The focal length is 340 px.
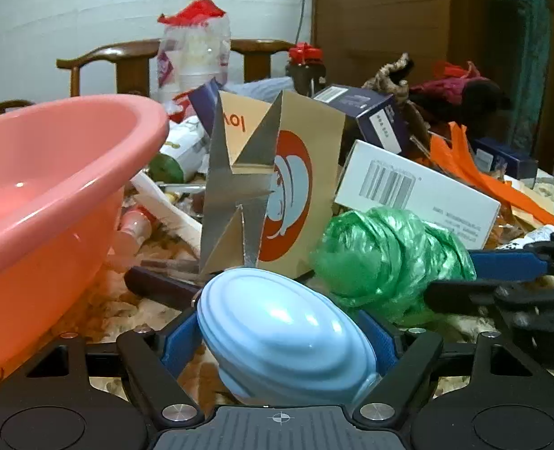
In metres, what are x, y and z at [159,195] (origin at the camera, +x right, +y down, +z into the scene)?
(-0.106, -0.027, 0.294)

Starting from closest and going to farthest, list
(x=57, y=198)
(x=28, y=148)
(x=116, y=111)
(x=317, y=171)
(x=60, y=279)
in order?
(x=57, y=198)
(x=60, y=279)
(x=317, y=171)
(x=116, y=111)
(x=28, y=148)

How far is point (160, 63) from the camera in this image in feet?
1.648

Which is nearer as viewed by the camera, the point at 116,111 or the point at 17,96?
the point at 116,111

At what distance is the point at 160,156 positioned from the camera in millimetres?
349

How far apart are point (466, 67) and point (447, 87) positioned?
0.647 metres

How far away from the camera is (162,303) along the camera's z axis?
0.659ft

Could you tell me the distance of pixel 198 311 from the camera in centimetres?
12.3

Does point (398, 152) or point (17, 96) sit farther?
point (17, 96)

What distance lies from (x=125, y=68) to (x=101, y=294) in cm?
90.5

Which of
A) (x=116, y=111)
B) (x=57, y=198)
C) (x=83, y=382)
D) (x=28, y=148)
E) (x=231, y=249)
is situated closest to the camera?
(x=83, y=382)

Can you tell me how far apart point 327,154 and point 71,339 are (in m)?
0.172

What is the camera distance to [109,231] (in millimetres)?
185

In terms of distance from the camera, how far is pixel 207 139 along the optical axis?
1.228 ft

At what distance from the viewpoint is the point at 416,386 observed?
6.8 cm

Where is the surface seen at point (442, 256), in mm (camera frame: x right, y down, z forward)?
(88, 16, 164)

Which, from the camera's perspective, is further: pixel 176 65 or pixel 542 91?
pixel 542 91

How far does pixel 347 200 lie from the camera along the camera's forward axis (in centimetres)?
22.1

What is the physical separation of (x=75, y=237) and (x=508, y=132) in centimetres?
136.2

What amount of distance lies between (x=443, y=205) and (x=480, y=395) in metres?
0.169

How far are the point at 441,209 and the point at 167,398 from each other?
20.1 centimetres

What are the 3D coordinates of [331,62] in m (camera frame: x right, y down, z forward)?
(0.233, -0.700, 1.323)

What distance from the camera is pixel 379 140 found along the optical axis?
0.916ft
